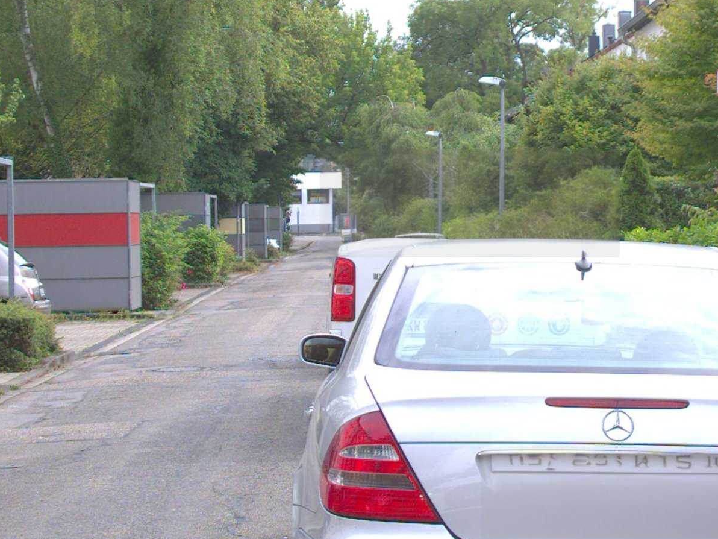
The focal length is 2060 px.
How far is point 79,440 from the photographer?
15.0 meters

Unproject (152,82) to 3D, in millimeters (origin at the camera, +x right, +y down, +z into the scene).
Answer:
(-4906, -4392, 49155)

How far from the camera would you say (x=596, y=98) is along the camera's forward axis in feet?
116

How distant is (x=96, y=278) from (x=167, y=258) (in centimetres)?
335

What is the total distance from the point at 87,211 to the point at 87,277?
1105mm

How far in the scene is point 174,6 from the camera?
49.8 m

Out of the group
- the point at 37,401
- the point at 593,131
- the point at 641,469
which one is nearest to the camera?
the point at 641,469

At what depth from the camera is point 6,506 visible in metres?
11.4

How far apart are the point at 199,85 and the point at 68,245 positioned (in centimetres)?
1450

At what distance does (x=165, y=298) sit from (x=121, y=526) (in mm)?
28137

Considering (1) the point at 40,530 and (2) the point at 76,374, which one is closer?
(1) the point at 40,530

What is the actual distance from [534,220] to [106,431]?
3.95 m

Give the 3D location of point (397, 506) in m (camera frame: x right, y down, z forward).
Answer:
(0.10, 0.63, 5.51)

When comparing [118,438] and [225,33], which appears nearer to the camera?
[118,438]

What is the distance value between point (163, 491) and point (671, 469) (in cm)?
673

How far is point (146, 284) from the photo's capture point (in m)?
35.2

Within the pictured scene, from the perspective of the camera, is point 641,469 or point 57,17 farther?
point 57,17

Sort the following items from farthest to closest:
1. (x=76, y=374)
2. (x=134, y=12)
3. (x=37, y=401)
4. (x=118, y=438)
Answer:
(x=134, y=12)
(x=76, y=374)
(x=37, y=401)
(x=118, y=438)

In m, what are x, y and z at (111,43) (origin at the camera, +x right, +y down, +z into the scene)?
(-5.67, -5.14, 47.49)

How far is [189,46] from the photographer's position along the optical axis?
50.6 m

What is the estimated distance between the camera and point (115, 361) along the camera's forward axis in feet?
80.5

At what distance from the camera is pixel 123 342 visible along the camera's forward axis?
92.6 feet

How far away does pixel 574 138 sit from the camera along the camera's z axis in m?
35.4
